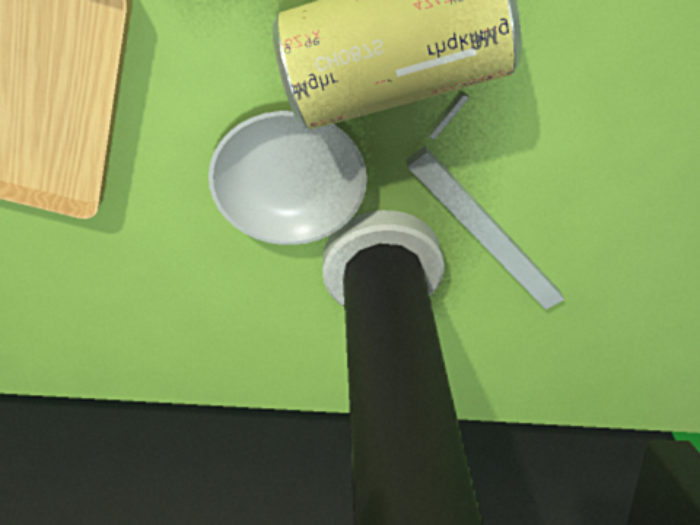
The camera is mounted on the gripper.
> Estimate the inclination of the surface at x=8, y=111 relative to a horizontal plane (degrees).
0
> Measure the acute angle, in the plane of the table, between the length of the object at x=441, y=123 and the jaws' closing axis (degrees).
59
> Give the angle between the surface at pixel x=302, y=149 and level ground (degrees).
0
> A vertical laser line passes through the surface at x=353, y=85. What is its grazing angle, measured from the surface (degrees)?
87
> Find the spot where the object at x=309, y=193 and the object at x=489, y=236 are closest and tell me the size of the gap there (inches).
1.2
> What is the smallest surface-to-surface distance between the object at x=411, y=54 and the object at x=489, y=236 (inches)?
2.3
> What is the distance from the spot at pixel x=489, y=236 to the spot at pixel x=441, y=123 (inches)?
4.0
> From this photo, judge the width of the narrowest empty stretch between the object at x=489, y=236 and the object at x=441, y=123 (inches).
0.3
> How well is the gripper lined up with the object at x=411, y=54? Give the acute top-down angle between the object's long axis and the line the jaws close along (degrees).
17
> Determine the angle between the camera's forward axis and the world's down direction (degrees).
40
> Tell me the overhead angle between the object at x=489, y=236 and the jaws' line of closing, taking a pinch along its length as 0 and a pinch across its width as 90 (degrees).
46
